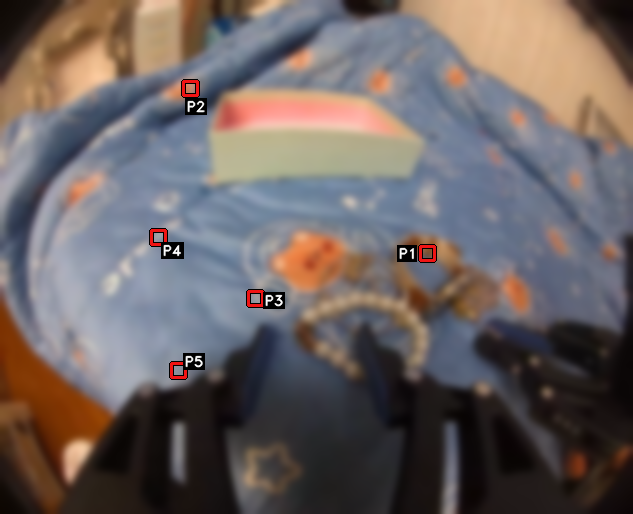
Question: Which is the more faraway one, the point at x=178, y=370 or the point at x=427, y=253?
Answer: I think the point at x=427, y=253.

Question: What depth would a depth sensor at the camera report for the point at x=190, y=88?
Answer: Roughly 9.5 in from the viewpoint.

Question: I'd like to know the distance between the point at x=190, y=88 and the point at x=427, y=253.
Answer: 14.4 in

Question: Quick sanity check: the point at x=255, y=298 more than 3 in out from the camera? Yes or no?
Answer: Yes.

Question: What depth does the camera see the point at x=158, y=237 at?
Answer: Depth: 5.5 in.

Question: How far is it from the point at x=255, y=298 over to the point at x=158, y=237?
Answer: Around 3.3 in, point to point.

